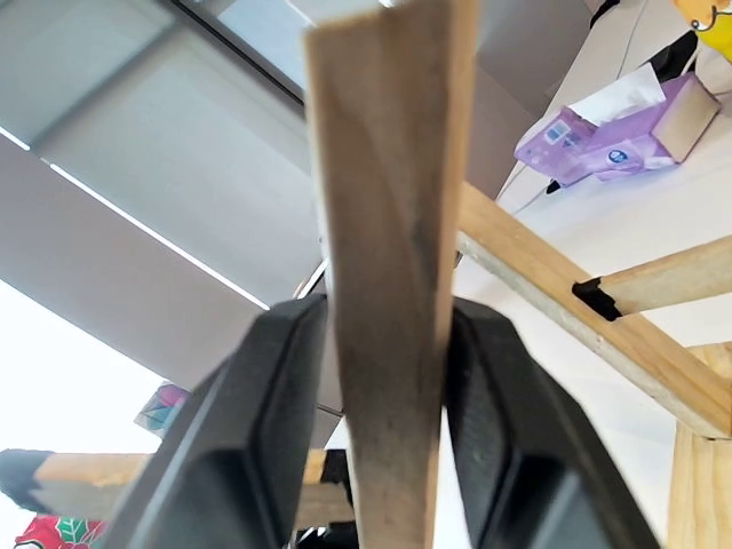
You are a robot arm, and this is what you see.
Query: I want to know how far the spot at [625, 453] is from the camera. (in cm) Roughly is fine.
Result: 27
Query: From where this photo was taken, how far away is the spot at [403, 321]? (in cm) Roughly is fine.
Result: 8
Query: Is the spot at [682, 198] or the spot at [613, 294] the nearer one?
Result: spot at [613, 294]
Query: Give me the depth of the spot at [431, 368]. (in cm) Roughly is fine.
Result: 8
Query: Depth of the spot at [484, 251] from the viewer? (in cm) Roughly is fine.
Result: 20
Query: Is distance camera to the spot at [400, 302] smaller than 5 cm?
Result: Nope
